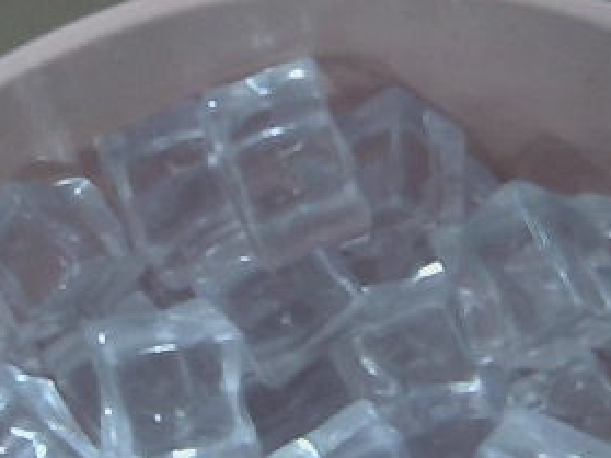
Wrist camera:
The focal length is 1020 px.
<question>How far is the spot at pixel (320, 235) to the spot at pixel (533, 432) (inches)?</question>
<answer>1.8 inches</answer>
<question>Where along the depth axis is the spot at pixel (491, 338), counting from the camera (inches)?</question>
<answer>6.7 inches</answer>
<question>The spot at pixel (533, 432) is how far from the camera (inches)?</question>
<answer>6.7 inches</answer>
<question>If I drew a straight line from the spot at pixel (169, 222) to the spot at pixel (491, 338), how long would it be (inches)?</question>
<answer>2.2 inches</answer>
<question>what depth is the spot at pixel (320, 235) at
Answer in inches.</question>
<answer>6.4 inches</answer>
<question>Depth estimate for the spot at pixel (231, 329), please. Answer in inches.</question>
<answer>6.4 inches</answer>
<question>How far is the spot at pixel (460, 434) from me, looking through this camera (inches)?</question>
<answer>6.6 inches</answer>
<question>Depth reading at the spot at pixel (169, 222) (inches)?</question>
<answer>6.2 inches</answer>
